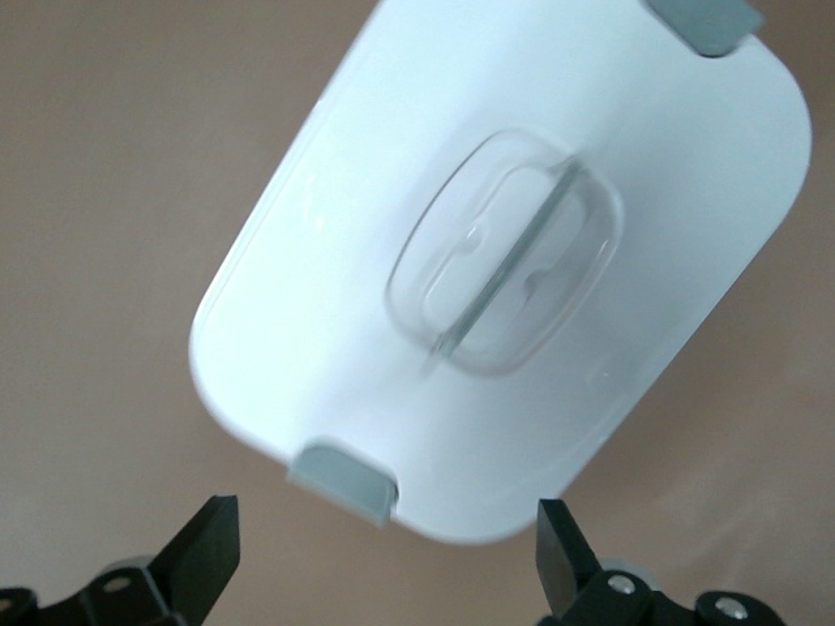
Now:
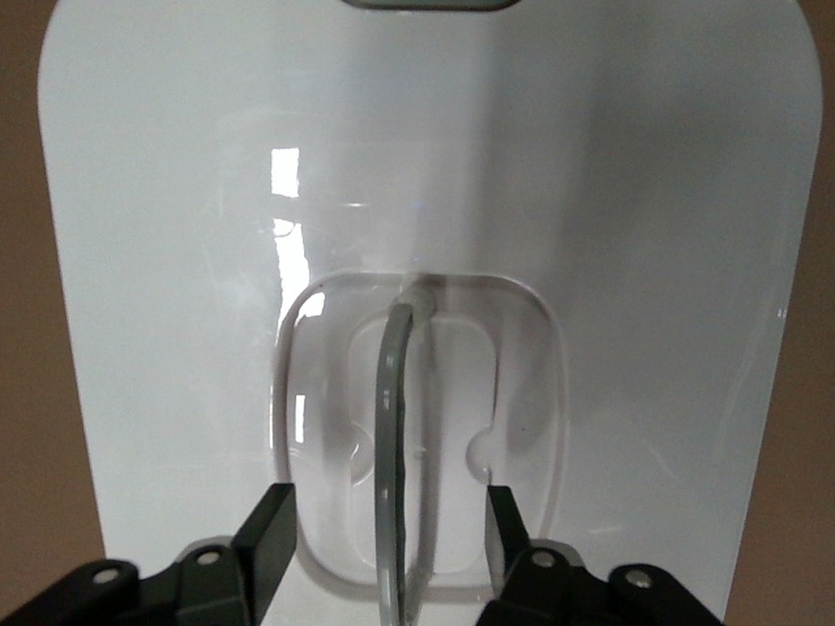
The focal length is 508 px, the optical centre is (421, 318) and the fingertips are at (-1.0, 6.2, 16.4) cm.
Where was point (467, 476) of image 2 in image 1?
[520, 289]
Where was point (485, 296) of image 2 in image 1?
[595, 196]
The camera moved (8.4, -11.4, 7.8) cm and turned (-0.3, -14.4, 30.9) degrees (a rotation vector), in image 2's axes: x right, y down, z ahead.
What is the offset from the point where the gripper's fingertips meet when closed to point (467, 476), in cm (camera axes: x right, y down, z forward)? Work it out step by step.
Same point in image 1: (520, 289)
Lens distortion: small
Without the rotation = (520, 289) rotated by (0.3, 14.4, -30.9) degrees = (623, 198)
Shift in y = 198 − 476 = -278 px
Pixels from centre = 198 − 318 = -120 px
Depth = (focal length × move down − pixels from centre × move ahead) / shift = (508 × (-11.4) − (-120) × 7.8) / (-278) = (-5791.2 − (-936)) / (-278) = -4855.2 / (-278) = 17.5 cm
Right of the camera = (x − centre x) × depth / focal length = (467 − 421) × 17.5 / 508 = 1.6 cm
Down from the camera = (y − centre y) × depth / focal length = (476 − 318) × 17.5 / 508 = 5.4 cm
From the fingertips = (right, down, depth) − fingertips = (1.6, 5.4, 17.5) − (-1.0, 6.2, 16.4) = (2.6, -0.8, 1.1) cm
Would the fingertips close on that exact spot? maybe
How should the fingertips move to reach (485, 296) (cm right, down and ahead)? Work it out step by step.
Same point in image 1: (595, 196)
Lens distortion: small
Without the rotation = (595, 196) rotated by (0.3, 14.4, -30.9) degrees = (644, 64)
Shift in y = 64 − 296 = -232 px
Pixels from centre = 64 − 318 = -254 px
Depth = (focal length × move down − pixels from centre × move ahead) / shift = (508 × (-11.4) − (-254) × 7.8) / (-232) = (-5791.2 − (-1981.2)) / (-232) = -3810 / (-232) = 16.4 cm
Right of the camera = (x − centre x) × depth / focal length = (485 − 421) × 16.4 / 508 = 2.1 cm
Down from the camera = (y − centre y) × depth / focal length = (296 − 318) × 16.4 / 508 = -0.7 cm
From the fingertips = (right, down, depth) − fingertips = (2.1, -0.7, 16.4) − (-1.0, 6.2, 16.4) = (3.1, -6.9, 0.0) cm
Would the fingertips close on that exact spot? no
